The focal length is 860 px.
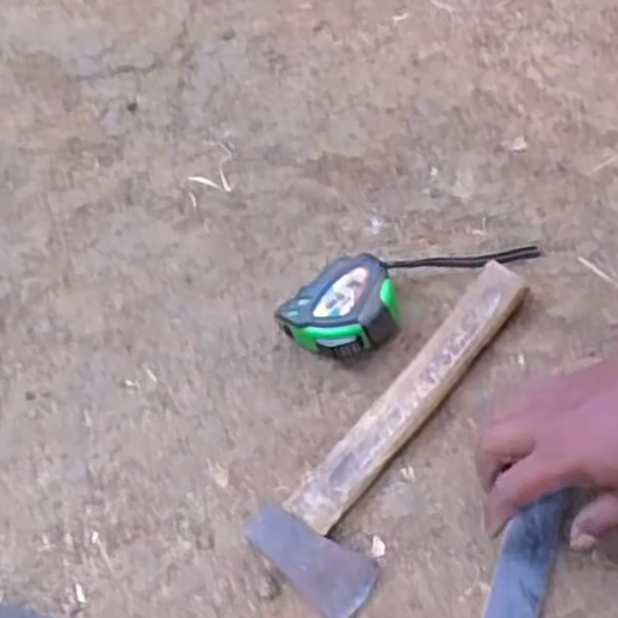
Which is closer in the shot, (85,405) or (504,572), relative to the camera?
(504,572)

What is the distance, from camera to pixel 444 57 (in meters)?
0.788

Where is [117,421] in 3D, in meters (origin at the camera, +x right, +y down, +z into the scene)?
(-0.137, 0.084, 0.642)

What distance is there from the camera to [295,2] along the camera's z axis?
855 mm

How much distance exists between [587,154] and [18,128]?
0.506 meters

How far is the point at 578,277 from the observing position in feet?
2.087

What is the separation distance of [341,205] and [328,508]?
0.263 metres

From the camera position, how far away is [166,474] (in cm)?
61.4

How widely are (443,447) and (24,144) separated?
1.568ft

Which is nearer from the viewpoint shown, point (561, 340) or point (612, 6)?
point (561, 340)

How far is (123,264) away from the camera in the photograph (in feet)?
2.346

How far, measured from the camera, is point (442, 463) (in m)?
0.581

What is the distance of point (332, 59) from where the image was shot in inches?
31.85

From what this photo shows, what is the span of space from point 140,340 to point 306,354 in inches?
5.12

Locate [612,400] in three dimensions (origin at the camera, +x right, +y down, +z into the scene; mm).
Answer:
(169, 51, 460)

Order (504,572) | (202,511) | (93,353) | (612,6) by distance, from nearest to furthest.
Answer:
(504,572)
(202,511)
(93,353)
(612,6)

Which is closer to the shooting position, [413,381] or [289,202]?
[413,381]

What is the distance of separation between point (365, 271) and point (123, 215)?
0.235 metres

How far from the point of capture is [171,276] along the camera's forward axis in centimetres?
70.1

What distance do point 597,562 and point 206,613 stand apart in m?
0.256

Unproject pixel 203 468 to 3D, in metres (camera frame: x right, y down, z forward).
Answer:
(-0.073, 0.114, 0.612)

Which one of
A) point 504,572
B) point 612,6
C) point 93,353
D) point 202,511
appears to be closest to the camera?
point 504,572

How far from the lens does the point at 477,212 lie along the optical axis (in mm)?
679
